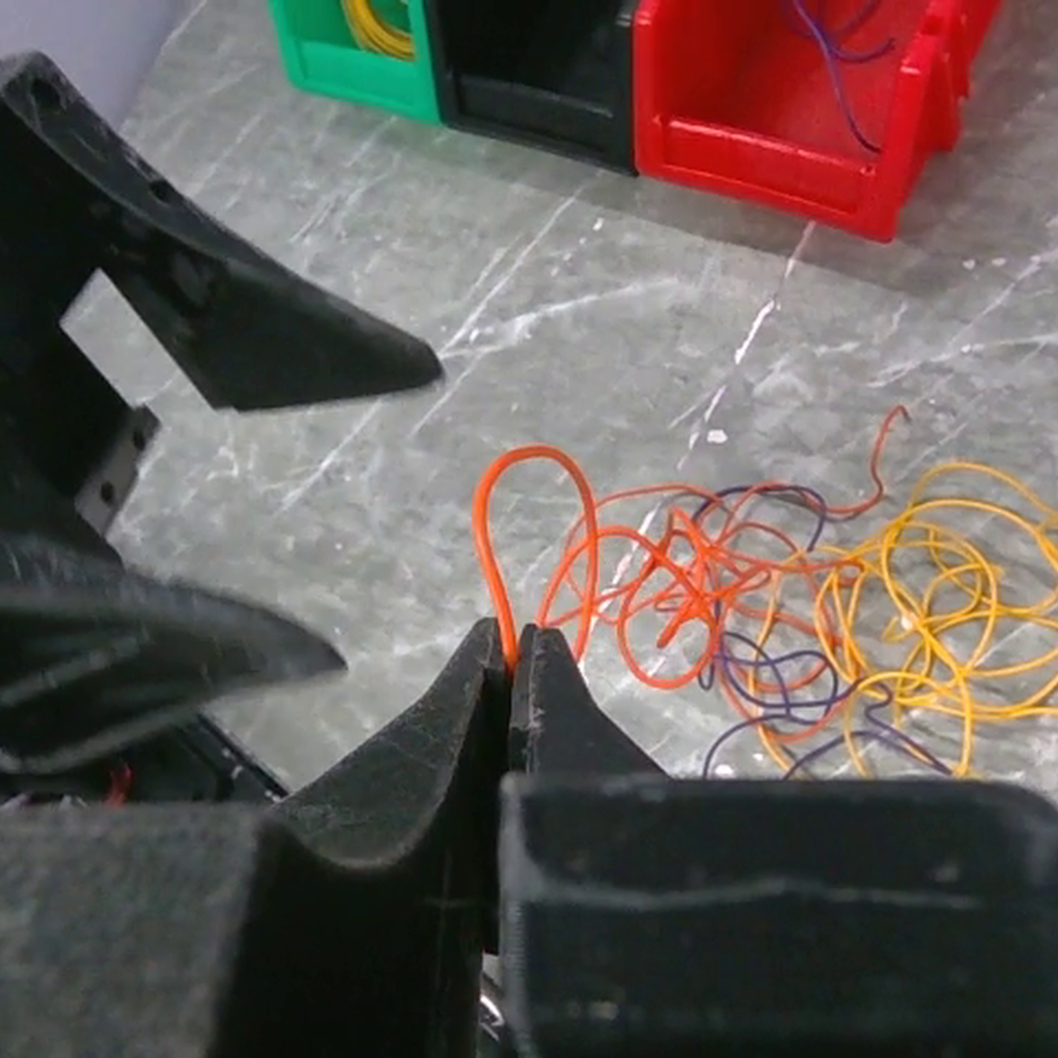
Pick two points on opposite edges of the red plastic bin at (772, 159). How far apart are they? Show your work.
True size ≈ 12.8 cm
Edge pixels: (635, 121), (959, 121)
Size in the image = 959 - 635 = 324 px
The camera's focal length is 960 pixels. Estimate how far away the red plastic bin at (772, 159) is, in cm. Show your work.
Distance from the camera = focal length × true size / size in the image = 960 × 12.8 / 324 = 37.9 cm
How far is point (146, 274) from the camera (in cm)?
24.8
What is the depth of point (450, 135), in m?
0.523
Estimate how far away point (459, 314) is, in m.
0.496
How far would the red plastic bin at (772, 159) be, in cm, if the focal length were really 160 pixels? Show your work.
Distance from the camera = focal length × true size / size in the image = 160 × 12.8 / 324 = 6.3 cm
